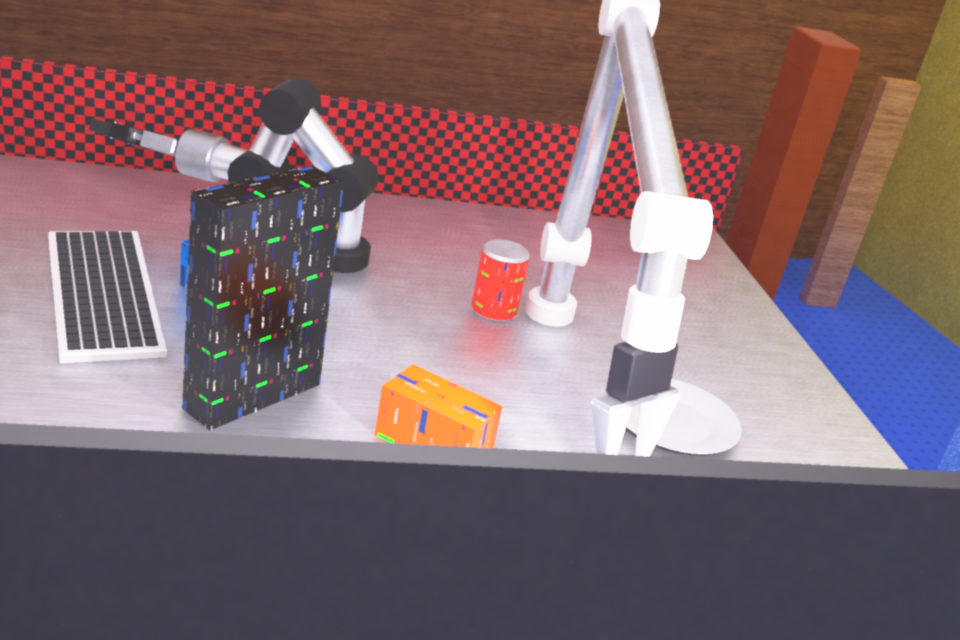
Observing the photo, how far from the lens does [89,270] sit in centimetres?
148.2

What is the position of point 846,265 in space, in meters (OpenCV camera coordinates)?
(1.443, -0.215, 4.038)

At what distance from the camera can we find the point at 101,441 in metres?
0.608

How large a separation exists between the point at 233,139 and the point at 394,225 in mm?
335

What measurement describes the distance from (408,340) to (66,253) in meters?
0.522

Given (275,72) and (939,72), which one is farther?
(939,72)

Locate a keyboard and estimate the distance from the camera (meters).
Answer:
[103, 298], 1.421 meters

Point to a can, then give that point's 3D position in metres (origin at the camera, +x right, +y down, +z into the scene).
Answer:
[500, 280], at (0.031, -0.060, 1.557)

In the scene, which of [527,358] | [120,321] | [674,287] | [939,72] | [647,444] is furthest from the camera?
[939,72]

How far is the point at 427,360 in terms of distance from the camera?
4.789ft

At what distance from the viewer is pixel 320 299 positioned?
1.281 meters

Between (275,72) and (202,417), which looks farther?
(275,72)

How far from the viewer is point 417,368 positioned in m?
1.291

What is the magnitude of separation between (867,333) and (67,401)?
339.9 cm

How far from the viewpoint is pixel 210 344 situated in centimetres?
117.9

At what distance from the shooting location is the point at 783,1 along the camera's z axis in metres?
3.857

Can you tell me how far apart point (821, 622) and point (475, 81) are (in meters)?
3.083

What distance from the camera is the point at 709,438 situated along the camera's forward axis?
1.398 meters

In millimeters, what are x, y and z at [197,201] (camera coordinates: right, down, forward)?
(-308, -129, 1119)
